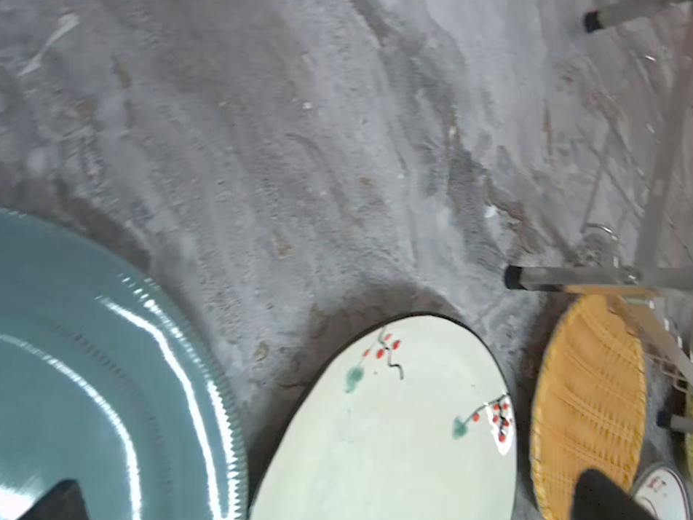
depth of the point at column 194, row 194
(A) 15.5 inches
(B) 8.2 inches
B

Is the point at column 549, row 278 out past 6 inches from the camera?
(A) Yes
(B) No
A

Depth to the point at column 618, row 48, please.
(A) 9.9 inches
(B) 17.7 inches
B

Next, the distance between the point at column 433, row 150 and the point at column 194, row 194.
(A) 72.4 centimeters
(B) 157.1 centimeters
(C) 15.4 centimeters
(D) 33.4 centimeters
C

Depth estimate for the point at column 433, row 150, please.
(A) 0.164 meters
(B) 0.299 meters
B

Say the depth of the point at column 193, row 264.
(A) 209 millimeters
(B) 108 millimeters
A

